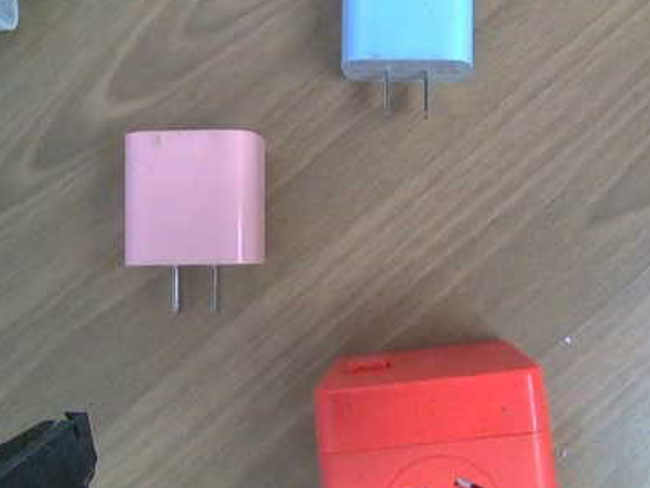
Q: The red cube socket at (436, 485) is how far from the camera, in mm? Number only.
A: 161
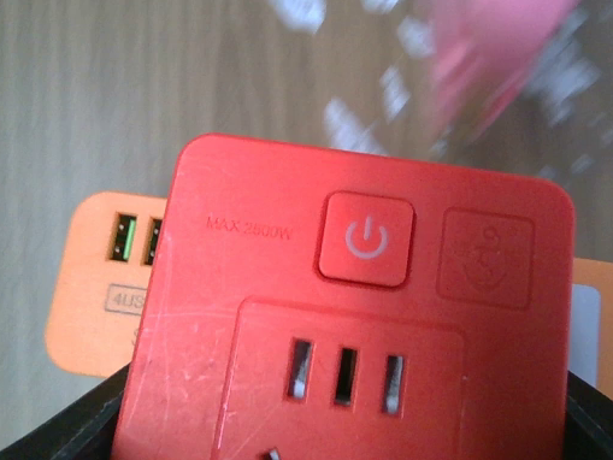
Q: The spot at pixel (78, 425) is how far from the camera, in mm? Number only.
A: 65
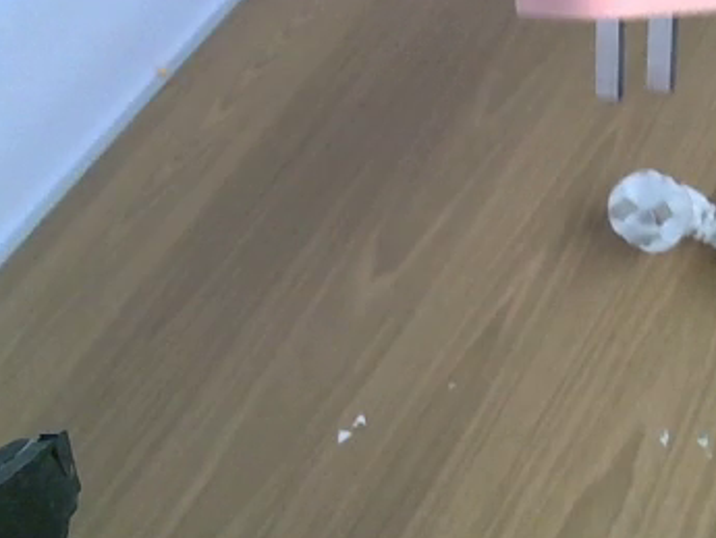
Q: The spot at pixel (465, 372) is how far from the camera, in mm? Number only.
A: 367
